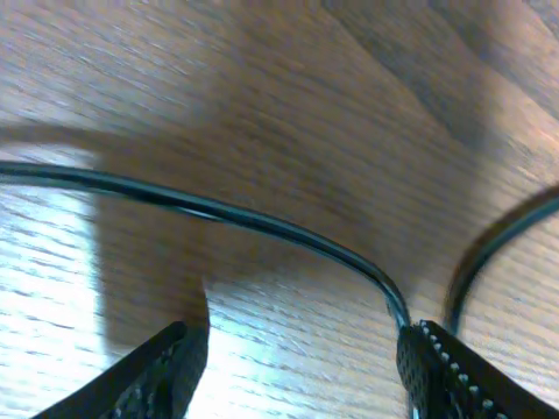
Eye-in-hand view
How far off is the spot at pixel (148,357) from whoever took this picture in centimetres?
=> 7.3
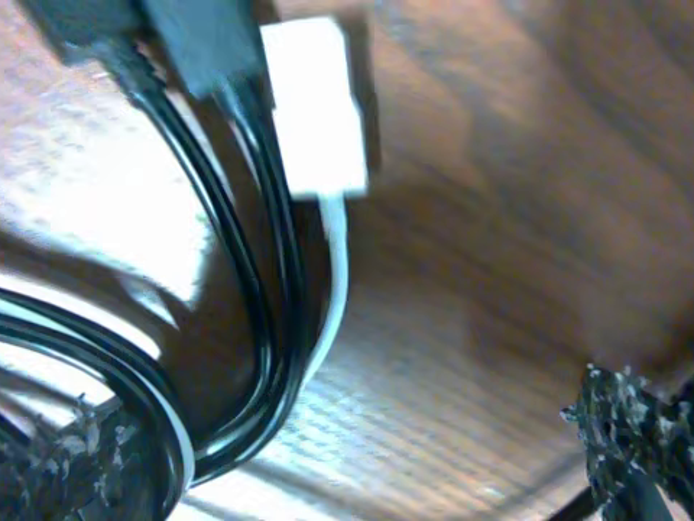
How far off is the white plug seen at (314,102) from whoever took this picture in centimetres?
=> 7.9
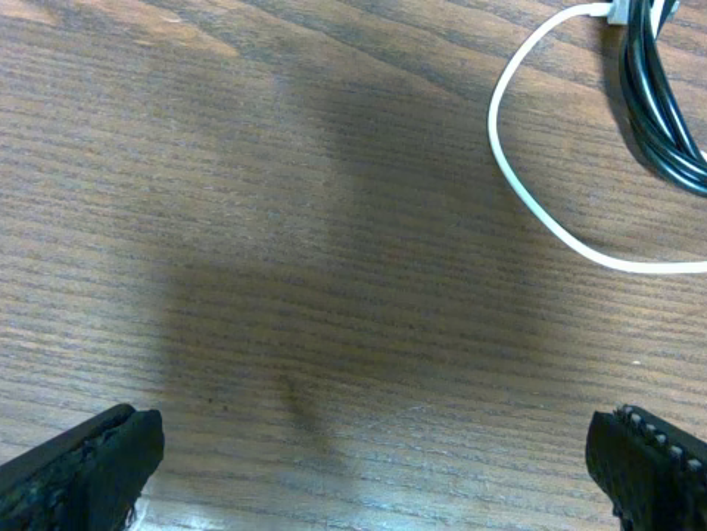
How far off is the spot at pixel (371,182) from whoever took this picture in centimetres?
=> 16.1
